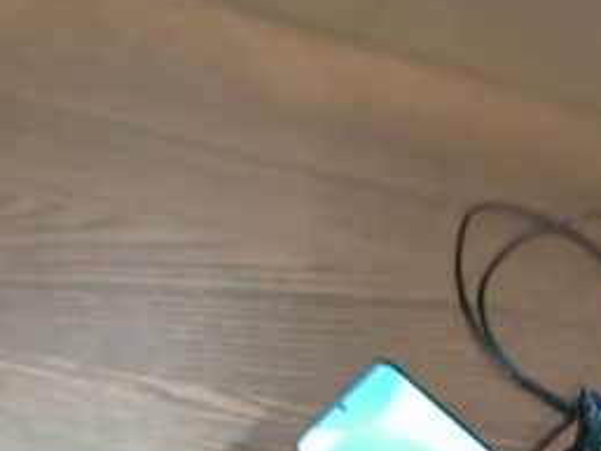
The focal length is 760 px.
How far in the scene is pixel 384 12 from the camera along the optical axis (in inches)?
29.71

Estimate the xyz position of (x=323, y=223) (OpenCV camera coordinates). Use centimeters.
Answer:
(1.6, -0.2, 66.7)

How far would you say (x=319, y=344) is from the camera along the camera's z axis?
2.011ft

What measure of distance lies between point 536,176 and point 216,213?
356 millimetres

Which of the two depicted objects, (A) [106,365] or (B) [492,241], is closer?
(A) [106,365]

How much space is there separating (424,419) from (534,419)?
29.4 centimetres

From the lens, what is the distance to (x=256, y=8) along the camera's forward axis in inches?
29.01

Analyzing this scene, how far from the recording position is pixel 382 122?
75.1 cm

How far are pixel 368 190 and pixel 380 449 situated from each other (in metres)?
0.328

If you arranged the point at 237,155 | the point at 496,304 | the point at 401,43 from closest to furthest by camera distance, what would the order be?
the point at 237,155, the point at 496,304, the point at 401,43

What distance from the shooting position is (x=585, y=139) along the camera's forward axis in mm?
872

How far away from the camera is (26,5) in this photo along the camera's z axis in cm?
62.6

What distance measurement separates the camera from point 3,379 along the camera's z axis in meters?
0.487

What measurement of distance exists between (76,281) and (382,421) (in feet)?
0.810

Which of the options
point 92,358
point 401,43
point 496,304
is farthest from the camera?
point 401,43

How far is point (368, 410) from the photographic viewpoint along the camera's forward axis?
1.388 ft

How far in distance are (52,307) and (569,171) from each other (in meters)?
0.554

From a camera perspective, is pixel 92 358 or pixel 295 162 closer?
pixel 92 358

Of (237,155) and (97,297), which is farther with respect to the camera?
(237,155)

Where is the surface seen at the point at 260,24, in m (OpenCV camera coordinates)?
(-0.041, -0.193, 0.738)

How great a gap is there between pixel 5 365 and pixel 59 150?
18.0 cm

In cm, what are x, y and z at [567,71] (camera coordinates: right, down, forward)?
(26.4, -15.7, 83.8)

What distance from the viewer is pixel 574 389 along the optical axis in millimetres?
711
